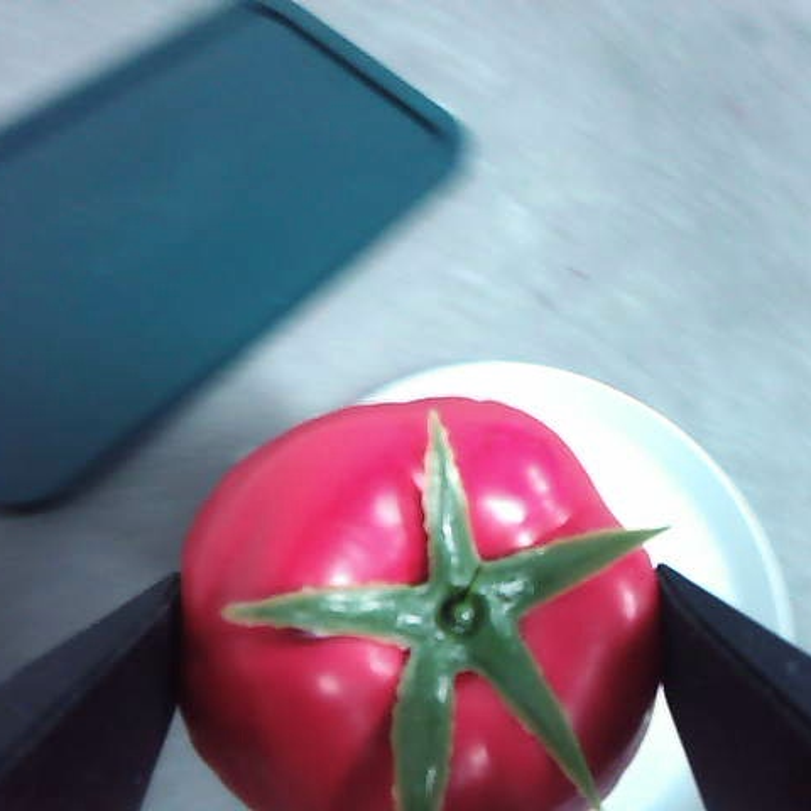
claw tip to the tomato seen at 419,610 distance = 0.9 inches
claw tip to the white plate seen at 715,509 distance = 8.3 inches
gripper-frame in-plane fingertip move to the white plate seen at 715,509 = right by 4.4 inches, down by 2.8 inches
